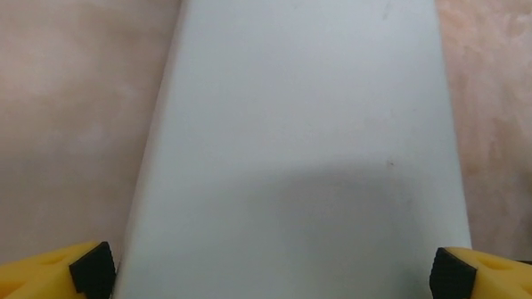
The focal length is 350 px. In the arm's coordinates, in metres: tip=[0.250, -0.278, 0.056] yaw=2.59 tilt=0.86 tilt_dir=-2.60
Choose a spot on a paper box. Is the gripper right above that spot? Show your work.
Paper box: pixel (294, 150)
Going straight down, the gripper lands at: (272, 263)
Offset right in the picture ≈ 0.009 m
Offset up in the picture ≈ 0.033 m
Picture right, in the arm's axes = (cos(yaw), sin(yaw)) = (cos(2.59), sin(2.59)) = (-0.852, 0.524)
Picture up, in the arm's axes = (-sin(yaw), cos(yaw)) = (-0.524, -0.852)
Move = offset right × picture right + offset up × picture up = 0.009 × (-0.852, 0.524) + 0.033 × (-0.524, -0.852) = (-0.025, -0.023) m
Target = tip + move = (0.250, -0.278) + (-0.025, -0.023) = (0.225, -0.301) m
Length of the move = √((-0.025)² + (-0.023)²) = 0.034 m
Lined up (within 0.02 m)? 0.034 ≥ 0.02, so no
